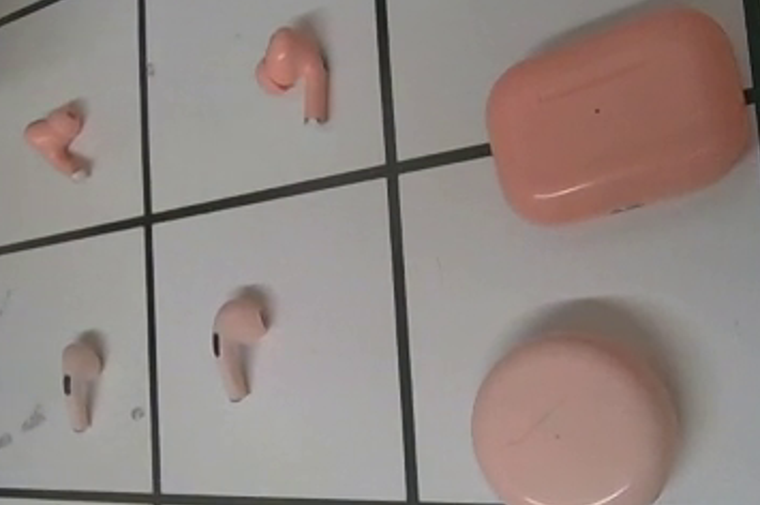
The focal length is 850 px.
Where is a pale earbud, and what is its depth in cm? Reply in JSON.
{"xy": [290, 60], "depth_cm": 26.5}
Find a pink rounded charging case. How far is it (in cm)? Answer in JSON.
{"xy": [574, 420], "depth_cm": 20.2}
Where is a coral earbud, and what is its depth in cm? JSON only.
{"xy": [52, 135], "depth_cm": 32.7}
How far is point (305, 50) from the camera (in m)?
0.27
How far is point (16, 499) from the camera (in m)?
0.34
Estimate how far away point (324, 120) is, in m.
0.27
